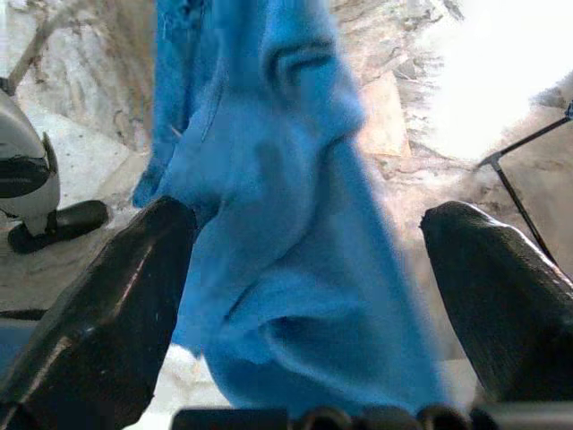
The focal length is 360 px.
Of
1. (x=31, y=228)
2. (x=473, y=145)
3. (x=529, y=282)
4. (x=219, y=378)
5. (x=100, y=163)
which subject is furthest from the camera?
(x=473, y=145)

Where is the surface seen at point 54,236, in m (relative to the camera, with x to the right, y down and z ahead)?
(-0.455, 0.052, 0.716)

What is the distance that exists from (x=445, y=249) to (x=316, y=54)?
0.059 meters

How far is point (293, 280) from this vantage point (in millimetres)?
110

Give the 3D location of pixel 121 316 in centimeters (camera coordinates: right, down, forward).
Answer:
(-2.8, 1.8, 6.1)

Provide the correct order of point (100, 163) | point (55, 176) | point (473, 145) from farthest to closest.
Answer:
1. point (473, 145)
2. point (100, 163)
3. point (55, 176)

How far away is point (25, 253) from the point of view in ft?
2.335

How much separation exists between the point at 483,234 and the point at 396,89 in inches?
47.30

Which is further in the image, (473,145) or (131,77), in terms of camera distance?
(473,145)

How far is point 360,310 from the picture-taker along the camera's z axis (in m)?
0.100

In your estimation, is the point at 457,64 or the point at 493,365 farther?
the point at 457,64

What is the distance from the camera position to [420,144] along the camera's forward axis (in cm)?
112.5

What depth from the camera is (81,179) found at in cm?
79.4

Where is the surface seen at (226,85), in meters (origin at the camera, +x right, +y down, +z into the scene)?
(-0.020, -0.042, 0.123)

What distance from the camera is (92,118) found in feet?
2.775

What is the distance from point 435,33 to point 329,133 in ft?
4.862

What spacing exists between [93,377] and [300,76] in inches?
3.04

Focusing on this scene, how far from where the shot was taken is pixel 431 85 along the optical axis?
1.231 meters

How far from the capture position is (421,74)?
1231 millimetres

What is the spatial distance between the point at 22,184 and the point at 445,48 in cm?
136.6

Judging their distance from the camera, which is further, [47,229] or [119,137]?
[119,137]

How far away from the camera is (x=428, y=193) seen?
1.073m
